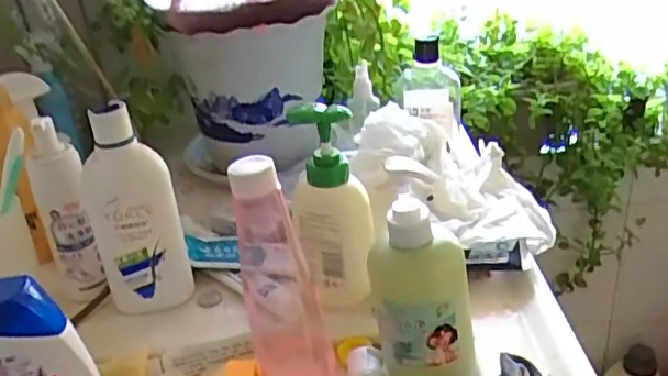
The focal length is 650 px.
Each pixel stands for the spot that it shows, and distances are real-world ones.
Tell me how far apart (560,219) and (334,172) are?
934 millimetres

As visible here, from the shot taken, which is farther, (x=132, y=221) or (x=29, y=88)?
(x=29, y=88)

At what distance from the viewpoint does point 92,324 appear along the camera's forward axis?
1.976 ft

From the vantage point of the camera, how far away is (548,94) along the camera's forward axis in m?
1.139

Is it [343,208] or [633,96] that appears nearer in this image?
[343,208]

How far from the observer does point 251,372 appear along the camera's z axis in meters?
0.497

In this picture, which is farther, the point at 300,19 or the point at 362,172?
the point at 300,19

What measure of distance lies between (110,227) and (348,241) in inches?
8.10

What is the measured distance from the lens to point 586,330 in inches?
62.44

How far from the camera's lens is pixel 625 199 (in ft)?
4.399

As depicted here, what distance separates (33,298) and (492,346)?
354 mm

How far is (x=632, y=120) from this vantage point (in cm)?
127.7

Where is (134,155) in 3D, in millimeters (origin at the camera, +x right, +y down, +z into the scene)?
(-167, -27, 547)

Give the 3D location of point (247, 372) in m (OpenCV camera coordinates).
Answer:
(-0.066, 0.141, 0.499)

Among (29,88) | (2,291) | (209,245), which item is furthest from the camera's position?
(29,88)

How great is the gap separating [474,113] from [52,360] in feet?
2.489

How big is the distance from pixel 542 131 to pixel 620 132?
142mm

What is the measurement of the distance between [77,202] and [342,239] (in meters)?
0.240

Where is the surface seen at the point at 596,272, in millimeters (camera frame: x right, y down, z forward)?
(591, 190, 1473)

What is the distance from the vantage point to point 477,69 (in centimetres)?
114.3

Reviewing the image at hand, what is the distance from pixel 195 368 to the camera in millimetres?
554

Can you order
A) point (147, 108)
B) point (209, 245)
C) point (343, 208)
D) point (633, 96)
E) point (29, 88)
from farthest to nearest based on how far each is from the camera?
point (633, 96)
point (147, 108)
point (29, 88)
point (209, 245)
point (343, 208)

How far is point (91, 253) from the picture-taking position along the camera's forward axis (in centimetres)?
61.0
